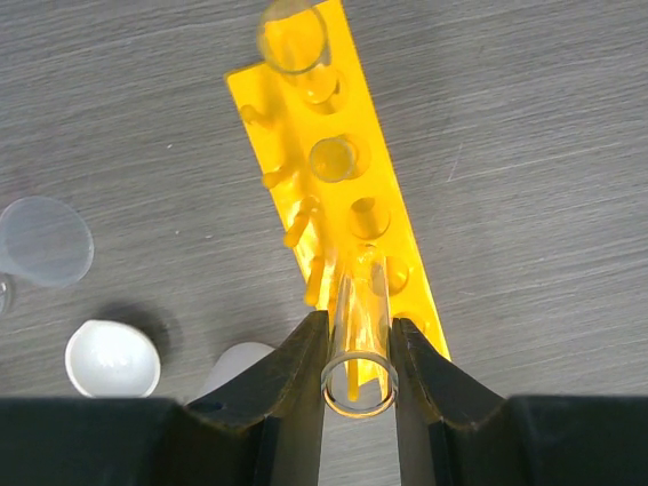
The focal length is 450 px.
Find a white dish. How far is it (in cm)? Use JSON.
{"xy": [112, 360], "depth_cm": 31.7}
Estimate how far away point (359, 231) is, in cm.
22.2
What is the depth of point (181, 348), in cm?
33.3
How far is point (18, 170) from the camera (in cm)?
29.2
